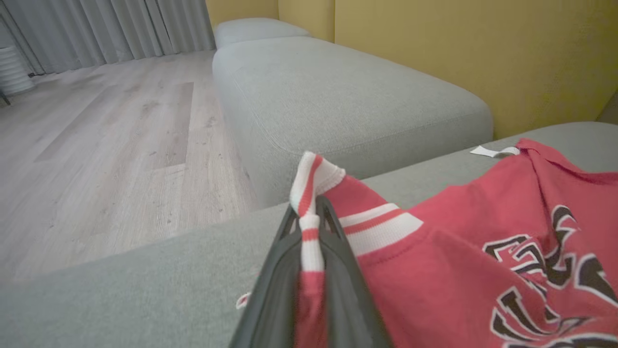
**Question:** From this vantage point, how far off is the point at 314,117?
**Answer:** Approx. 45.7cm.

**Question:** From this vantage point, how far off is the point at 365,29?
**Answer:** Approx. 101.8cm.

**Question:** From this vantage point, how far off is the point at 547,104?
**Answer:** Approx. 50.1cm.

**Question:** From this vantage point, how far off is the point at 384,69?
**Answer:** Approx. 68.6cm.

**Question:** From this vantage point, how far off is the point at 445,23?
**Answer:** Approx. 65.5cm.

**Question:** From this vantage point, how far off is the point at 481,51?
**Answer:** Approx. 58.0cm.

